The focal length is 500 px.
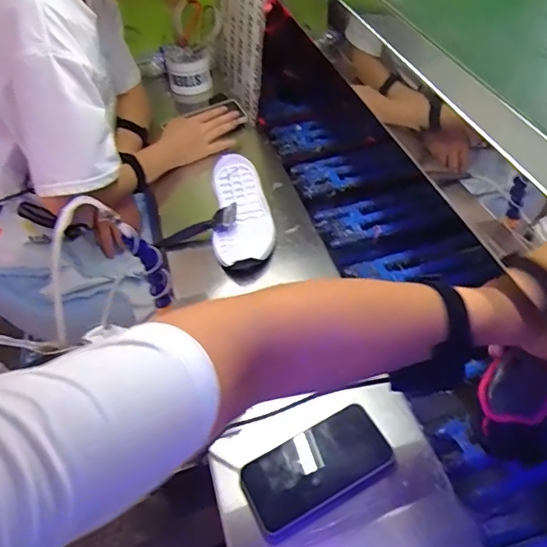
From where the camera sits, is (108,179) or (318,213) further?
(318,213)

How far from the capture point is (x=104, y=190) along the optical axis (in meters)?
0.785

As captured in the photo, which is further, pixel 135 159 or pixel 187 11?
pixel 187 11

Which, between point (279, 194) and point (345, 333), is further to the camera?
point (279, 194)

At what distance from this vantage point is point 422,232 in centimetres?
85.3

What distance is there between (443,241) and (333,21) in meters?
0.941

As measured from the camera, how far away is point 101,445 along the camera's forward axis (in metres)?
0.250

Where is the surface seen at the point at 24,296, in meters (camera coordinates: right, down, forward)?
(-0.438, 0.039, 0.884)

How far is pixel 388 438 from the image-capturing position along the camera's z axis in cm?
58.9

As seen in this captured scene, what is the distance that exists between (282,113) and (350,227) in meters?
0.449

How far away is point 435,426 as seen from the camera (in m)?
0.630

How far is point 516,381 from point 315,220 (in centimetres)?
49.5

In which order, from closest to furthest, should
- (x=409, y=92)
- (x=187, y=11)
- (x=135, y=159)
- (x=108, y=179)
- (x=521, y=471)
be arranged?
(x=521, y=471)
(x=108, y=179)
(x=135, y=159)
(x=409, y=92)
(x=187, y=11)

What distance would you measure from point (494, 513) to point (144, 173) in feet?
2.441

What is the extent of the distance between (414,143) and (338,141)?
6.98 inches

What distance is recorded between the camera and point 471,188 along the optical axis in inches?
42.80

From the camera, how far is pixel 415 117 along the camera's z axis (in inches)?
41.09

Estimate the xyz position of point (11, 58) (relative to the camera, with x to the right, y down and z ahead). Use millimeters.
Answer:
(-386, -317, 728)

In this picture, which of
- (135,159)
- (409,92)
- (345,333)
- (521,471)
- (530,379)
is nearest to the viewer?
(345,333)

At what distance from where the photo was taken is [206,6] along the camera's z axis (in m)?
1.190

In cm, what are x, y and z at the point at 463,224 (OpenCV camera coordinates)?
(32.0, -8.3, 83.0)

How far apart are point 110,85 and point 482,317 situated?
73.6 centimetres

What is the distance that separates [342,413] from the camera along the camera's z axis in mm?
588
